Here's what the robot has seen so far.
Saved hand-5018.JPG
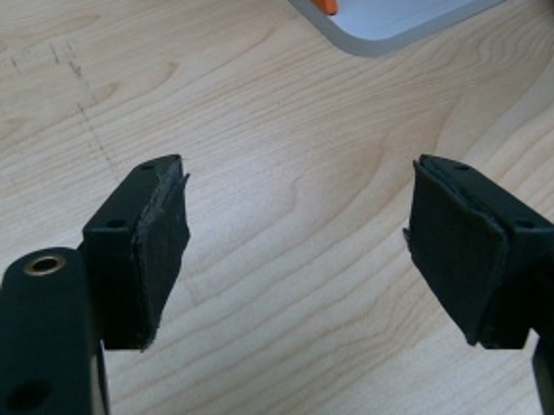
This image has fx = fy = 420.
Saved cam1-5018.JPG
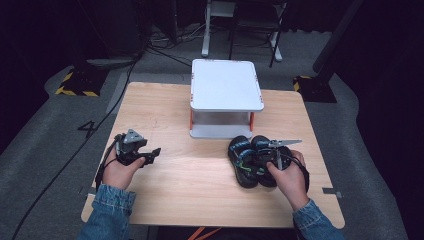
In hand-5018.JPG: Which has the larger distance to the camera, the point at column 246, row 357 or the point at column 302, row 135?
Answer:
point at column 302, row 135
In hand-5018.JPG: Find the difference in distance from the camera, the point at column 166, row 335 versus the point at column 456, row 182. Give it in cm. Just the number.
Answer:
6.4
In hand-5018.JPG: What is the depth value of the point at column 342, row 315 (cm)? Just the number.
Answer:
16.6
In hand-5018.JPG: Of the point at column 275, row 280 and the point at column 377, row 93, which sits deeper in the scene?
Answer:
point at column 377, row 93
